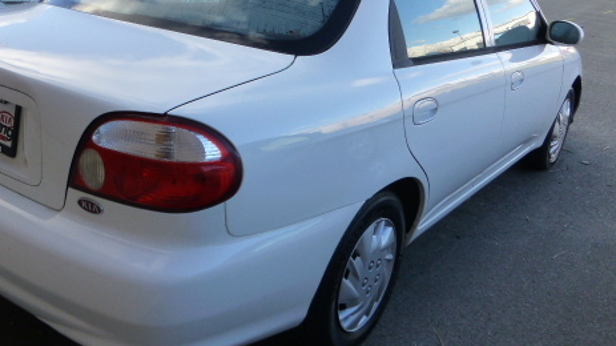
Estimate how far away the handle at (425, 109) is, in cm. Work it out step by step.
Edge pixels: (425, 97), (425, 123)
Physical size ≈ 8.5 cm
Apparent size = 123 - 97 = 26 px
Focal length ≈ 590 px
Distance = focal length · physical size / apparent size = 590 · 8.5 / 26 = 192.9 cm
